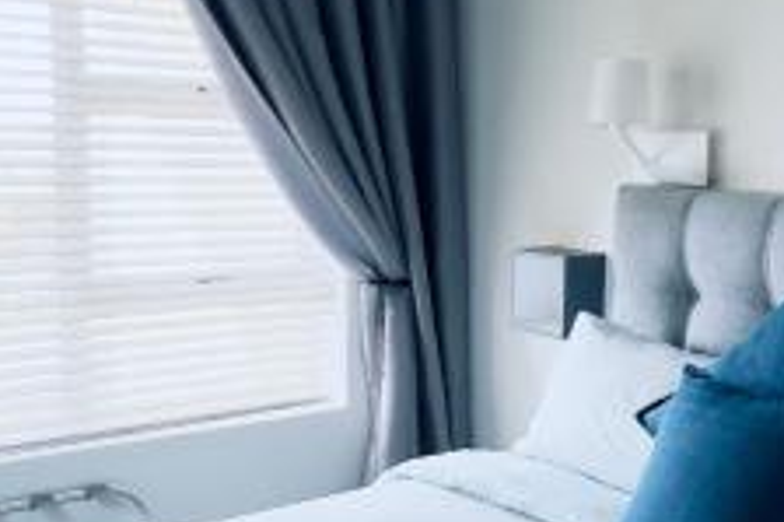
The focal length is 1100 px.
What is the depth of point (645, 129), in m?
2.592
